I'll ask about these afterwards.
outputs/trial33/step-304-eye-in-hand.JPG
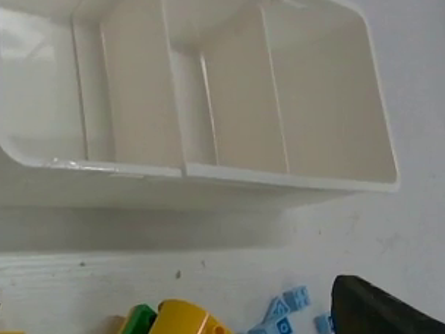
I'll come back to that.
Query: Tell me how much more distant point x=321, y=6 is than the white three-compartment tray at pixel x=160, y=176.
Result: About 0.153 m.
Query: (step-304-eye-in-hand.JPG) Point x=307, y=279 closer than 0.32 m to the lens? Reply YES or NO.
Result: NO.
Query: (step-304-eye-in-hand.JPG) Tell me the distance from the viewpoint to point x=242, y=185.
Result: About 0.307 m.
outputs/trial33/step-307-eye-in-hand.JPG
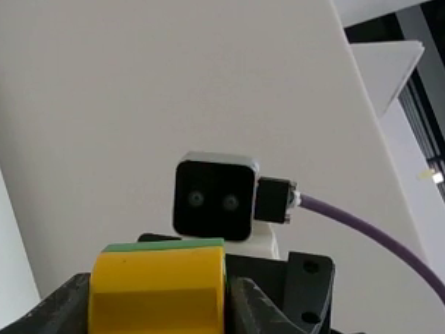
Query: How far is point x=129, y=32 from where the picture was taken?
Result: About 0.885 m.
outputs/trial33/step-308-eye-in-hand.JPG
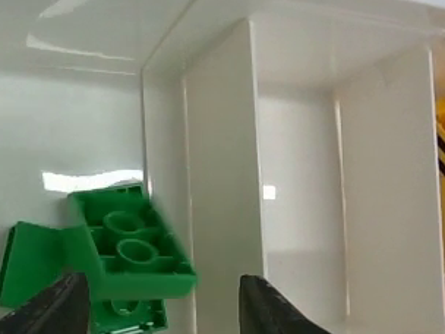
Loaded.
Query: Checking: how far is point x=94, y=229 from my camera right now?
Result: About 0.212 m.
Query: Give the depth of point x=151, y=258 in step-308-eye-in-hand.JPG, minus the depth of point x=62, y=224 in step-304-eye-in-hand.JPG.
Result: -0.114 m.
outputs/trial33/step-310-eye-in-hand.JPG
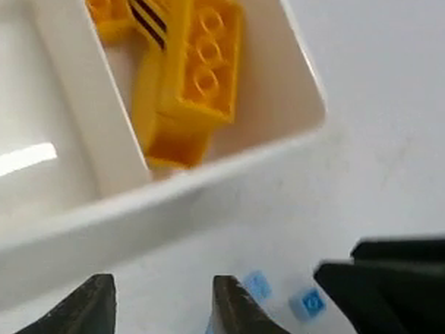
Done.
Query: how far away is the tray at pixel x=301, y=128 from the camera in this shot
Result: About 0.288 m.
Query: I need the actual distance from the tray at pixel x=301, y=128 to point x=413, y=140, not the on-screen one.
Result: About 0.178 m.
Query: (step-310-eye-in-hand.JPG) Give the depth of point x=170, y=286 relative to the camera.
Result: About 0.317 m.
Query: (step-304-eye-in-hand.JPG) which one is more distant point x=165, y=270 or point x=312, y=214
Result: Point x=312, y=214.
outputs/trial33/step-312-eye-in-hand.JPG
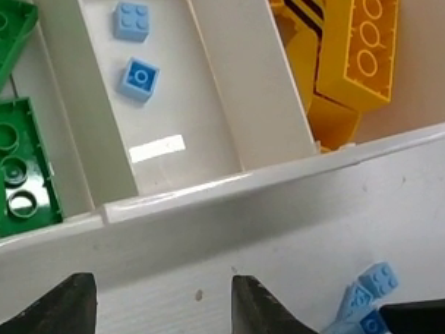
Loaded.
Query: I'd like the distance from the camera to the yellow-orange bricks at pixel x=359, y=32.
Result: About 0.288 m.
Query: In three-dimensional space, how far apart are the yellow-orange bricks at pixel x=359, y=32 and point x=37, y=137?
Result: About 0.161 m.
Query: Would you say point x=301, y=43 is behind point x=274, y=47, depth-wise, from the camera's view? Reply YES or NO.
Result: YES.
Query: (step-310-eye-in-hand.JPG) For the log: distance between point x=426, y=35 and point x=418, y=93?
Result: About 0.053 m.
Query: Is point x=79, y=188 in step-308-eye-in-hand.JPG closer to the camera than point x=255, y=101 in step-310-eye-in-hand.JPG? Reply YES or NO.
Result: YES.
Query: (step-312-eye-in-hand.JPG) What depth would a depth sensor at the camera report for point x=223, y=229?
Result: About 0.305 m.
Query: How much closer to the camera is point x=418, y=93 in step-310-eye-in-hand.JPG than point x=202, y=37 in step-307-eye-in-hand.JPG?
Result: 0.431 m.
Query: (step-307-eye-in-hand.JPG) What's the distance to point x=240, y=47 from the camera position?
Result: About 0.873 m.
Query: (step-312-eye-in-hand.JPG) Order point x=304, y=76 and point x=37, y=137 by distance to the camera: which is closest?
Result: Point x=37, y=137.
